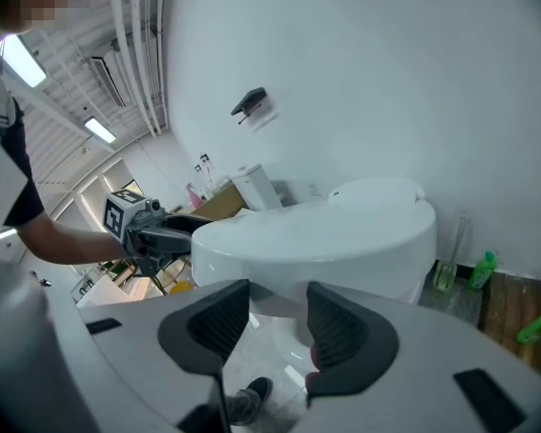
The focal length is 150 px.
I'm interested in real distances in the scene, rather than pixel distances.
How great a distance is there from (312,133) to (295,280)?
0.729 meters

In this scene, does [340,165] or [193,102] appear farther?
[193,102]

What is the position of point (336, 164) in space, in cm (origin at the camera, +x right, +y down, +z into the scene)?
(31.2, -24.5, 66.6)

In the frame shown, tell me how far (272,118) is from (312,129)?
0.902ft

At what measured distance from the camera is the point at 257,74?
0.632m

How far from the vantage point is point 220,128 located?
4.351ft

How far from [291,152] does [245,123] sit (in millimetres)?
457

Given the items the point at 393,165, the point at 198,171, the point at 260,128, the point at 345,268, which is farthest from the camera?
the point at 198,171

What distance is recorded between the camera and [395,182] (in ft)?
1.441

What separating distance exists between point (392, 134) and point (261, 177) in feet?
2.388

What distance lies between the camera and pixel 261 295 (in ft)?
0.347

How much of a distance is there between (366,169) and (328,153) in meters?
0.197

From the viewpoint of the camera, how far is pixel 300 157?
32.22 inches

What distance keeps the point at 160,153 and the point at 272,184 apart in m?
4.294

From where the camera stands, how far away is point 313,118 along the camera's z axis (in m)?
0.594

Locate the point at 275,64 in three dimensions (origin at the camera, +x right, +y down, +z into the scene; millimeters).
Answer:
(13, -699, 522)

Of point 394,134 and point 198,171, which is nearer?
point 394,134

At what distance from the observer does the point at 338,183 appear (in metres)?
0.725

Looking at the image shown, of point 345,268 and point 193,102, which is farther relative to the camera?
point 193,102

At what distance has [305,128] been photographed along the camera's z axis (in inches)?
26.19

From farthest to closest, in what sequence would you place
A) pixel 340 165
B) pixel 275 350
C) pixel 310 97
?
pixel 340 165, pixel 310 97, pixel 275 350

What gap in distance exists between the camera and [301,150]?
0.777 meters

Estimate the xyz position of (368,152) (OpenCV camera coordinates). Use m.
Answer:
(0.384, -0.248, 0.504)
